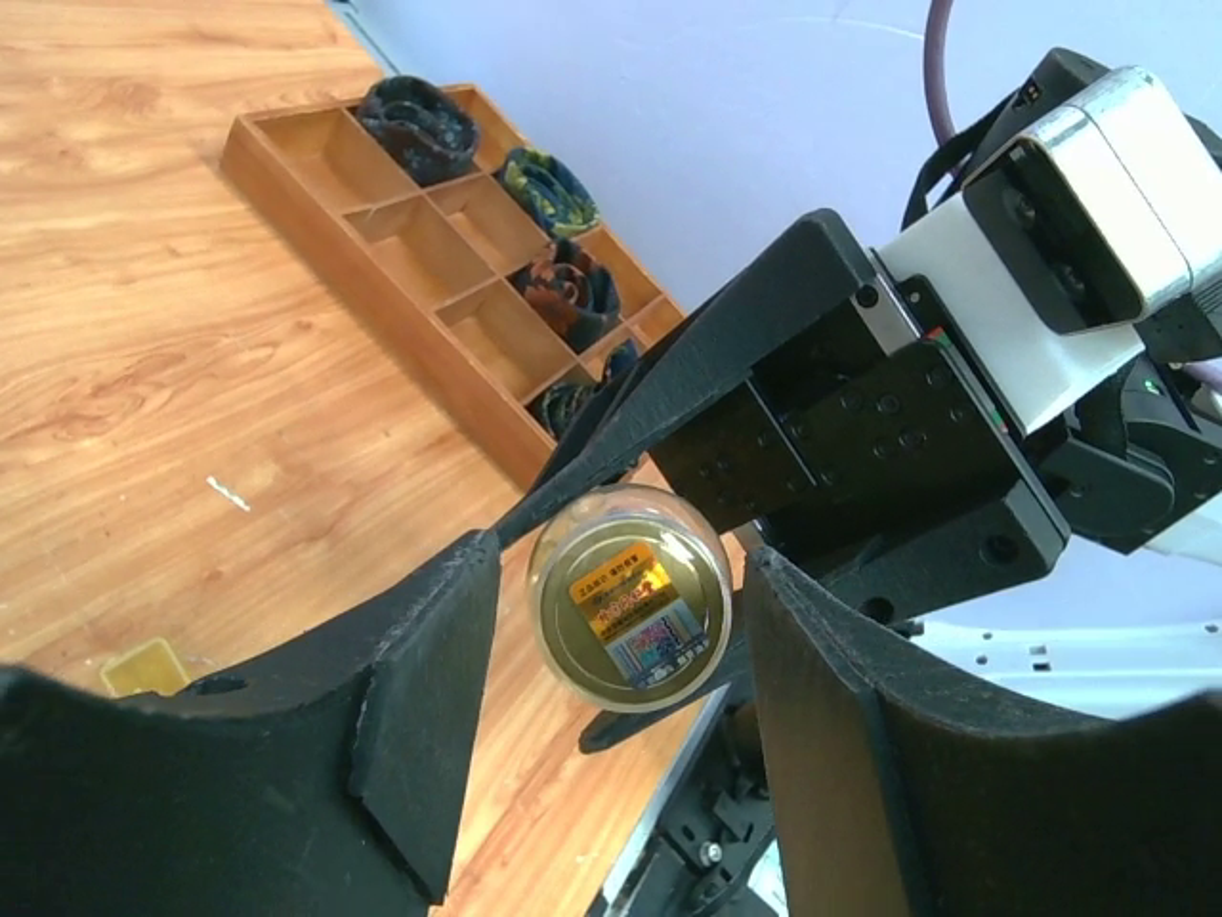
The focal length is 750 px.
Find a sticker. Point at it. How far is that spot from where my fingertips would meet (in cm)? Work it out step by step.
Where the fingertips would meet: at (618, 558), depth ≈ 14.9 cm
Sticker: at (638, 616), depth ≈ 14.6 cm
Forward = object depth - fingertip depth = 14.6 - 14.9 = -0.3 cm
Right of the fingertips ≈ 0.4 cm
Down from the fingertips ≈ 1.1 cm
Straight-line distance = sqrt(forward^2 + right^2 + down^2) = sqrt((-0.3)^2 + 0.4^2 + 1.1^2) = 1.2 cm
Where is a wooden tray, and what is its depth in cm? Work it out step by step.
Pixel: (417, 258)
Edge pixels: (326, 104), (582, 380)
Size in pixels = sqrt((582 - 326)^2 + (380 - 104)^2) = 376 px
Actual size ≈ 27.1 cm
Distance from the camera = focal length * actual size / size in pixels = 750 * 27.1 / 376 = 54.1 cm
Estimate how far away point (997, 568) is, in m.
0.17
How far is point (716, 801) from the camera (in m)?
0.48
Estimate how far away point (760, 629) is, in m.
0.13
